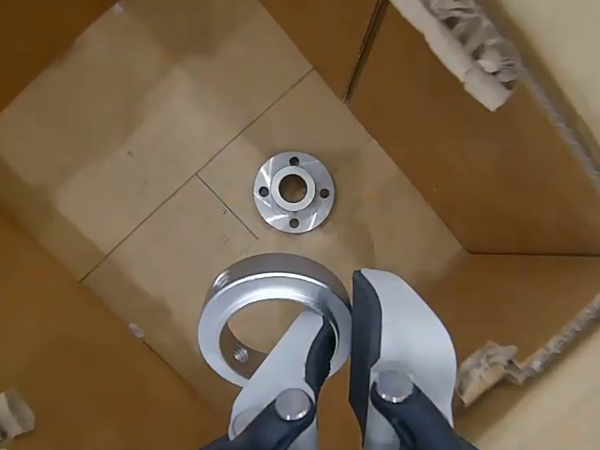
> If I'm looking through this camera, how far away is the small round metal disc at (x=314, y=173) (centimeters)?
27.0 cm.
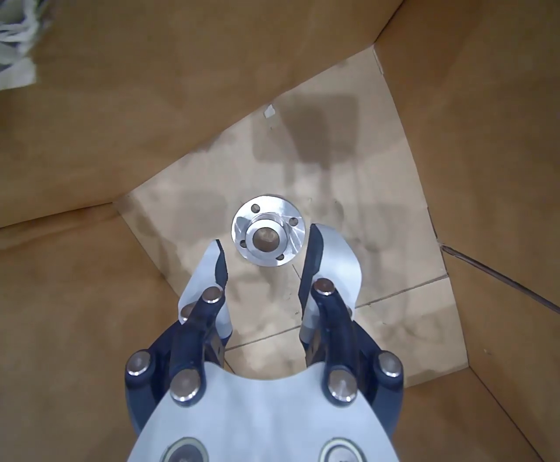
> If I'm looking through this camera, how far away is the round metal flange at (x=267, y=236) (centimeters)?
16.0 cm.
